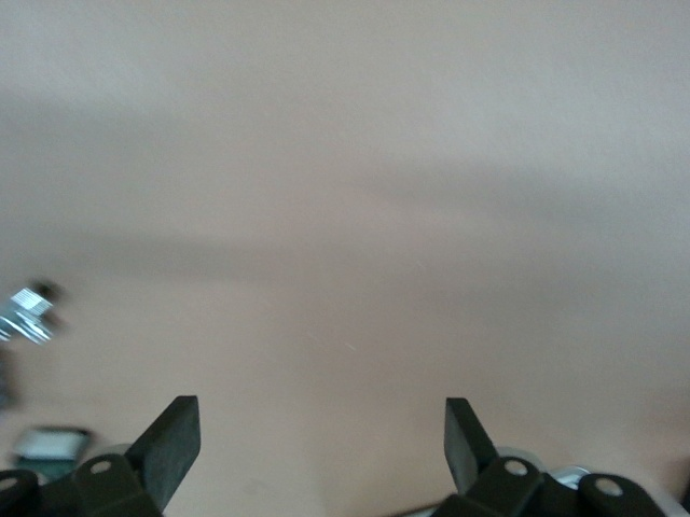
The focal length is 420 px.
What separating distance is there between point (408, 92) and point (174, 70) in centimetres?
16.8

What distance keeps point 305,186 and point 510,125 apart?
16.8 centimetres

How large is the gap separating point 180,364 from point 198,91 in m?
0.226

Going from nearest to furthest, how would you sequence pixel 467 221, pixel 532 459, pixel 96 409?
pixel 467 221
pixel 96 409
pixel 532 459

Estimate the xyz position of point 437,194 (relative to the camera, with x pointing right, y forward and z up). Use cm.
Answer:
(7.2, 33.9, 5.6)

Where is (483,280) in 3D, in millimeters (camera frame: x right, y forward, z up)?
(119, 368, -15)

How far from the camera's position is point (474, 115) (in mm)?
321

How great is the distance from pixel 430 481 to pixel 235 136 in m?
0.389

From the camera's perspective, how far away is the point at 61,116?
0.294 m

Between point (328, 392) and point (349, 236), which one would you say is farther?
point (328, 392)

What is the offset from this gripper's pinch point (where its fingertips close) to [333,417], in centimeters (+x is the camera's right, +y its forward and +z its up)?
(-0.4, 23.4, -8.5)

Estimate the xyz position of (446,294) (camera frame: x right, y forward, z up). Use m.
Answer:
(0.087, 0.369, -0.028)

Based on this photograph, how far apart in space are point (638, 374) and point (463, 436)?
39.9 centimetres

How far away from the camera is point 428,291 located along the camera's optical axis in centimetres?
36.6

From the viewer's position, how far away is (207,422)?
387 mm

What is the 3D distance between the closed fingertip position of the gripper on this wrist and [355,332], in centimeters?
20.8

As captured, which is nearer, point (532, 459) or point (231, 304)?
point (231, 304)

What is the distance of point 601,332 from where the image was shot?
399mm

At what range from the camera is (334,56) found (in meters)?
0.299

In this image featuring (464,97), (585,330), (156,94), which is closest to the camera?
(156,94)

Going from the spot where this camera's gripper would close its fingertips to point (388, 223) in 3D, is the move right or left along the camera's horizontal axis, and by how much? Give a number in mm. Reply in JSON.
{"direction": "right", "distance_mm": 43}

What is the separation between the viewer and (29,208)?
311 mm

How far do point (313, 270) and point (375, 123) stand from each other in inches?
5.02

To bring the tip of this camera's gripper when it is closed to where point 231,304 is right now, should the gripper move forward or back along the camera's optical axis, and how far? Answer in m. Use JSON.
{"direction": "forward", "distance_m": 0.187}

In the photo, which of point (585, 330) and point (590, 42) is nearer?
point (590, 42)

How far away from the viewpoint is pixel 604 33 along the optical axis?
0.311 m

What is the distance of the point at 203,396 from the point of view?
37.7 centimetres
